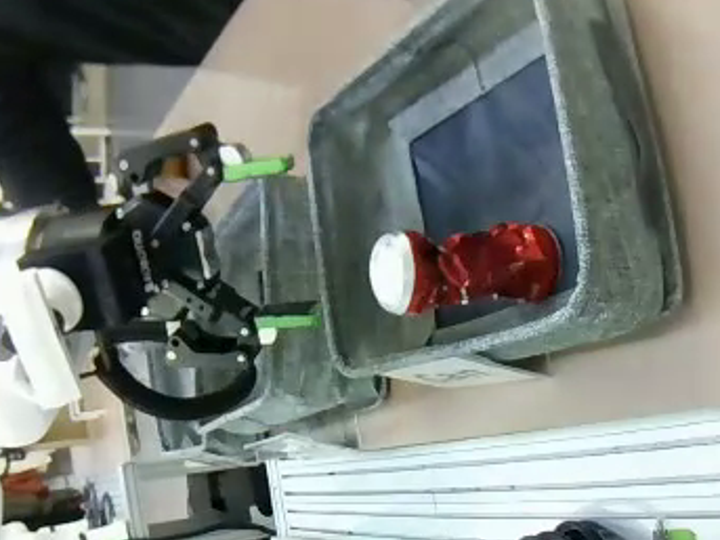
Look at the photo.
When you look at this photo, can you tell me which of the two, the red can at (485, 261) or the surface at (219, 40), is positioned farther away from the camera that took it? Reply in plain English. I'd go with the surface at (219, 40).
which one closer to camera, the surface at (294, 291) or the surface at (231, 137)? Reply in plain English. Pretty sure it's the surface at (294, 291).
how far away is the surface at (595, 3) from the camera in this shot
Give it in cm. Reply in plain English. 43.6 cm or so.
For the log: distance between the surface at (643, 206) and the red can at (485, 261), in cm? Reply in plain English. They're about 10.0 cm apart.
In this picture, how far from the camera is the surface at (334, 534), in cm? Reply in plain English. Its depth is about 110.3 cm.
